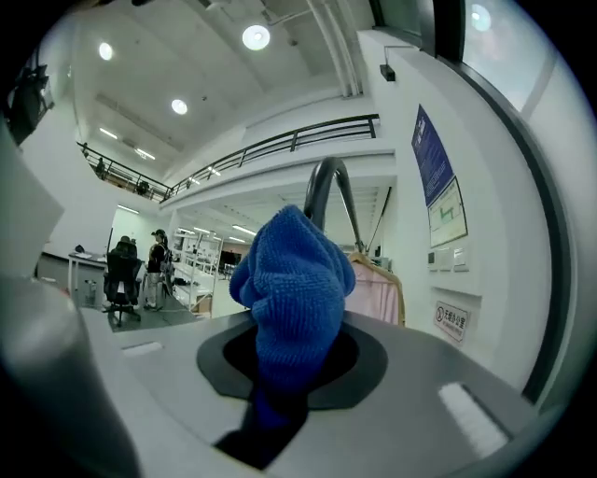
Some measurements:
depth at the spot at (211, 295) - 2.78 m
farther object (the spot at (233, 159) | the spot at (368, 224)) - the spot at (368, 224)
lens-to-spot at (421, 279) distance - 0.63 m
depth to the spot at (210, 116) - 3.12 m
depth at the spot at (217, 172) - 3.14 m
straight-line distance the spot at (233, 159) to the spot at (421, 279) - 3.92 m
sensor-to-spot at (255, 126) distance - 3.27 m
